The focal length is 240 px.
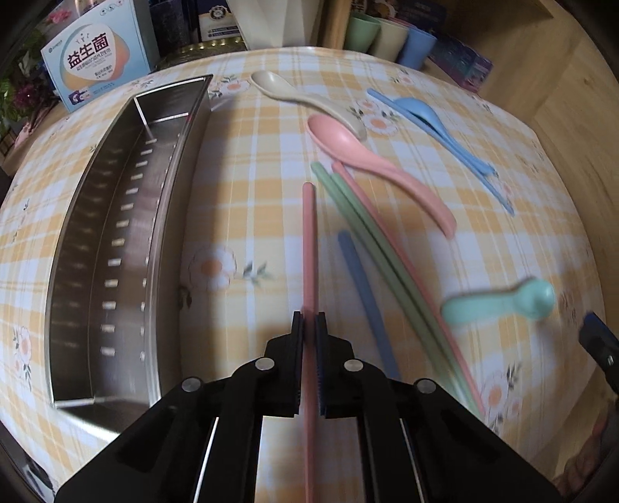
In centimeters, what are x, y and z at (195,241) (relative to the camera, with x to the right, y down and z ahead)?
(-7.3, -1.0, 14.4)

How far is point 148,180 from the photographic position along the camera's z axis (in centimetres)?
16.0

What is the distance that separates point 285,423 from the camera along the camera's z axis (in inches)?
4.24

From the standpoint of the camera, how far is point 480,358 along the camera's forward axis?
0.13m

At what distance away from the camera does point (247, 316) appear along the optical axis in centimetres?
12.9

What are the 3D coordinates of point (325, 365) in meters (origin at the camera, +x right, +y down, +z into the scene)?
(0.006, 0.038, 0.077)

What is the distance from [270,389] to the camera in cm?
6.7

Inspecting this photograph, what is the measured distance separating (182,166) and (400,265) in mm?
159

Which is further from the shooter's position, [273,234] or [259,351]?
[273,234]

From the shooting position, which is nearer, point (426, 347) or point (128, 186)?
point (426, 347)

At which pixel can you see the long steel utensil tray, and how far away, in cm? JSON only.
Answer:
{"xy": [128, 248], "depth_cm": 13.6}

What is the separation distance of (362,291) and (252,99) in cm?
22.3

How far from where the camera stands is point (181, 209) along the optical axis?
139mm

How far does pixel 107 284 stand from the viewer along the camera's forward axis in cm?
12.4

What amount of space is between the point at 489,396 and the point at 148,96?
0.41 meters

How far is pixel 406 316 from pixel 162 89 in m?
0.29

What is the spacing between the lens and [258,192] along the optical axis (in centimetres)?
16.2
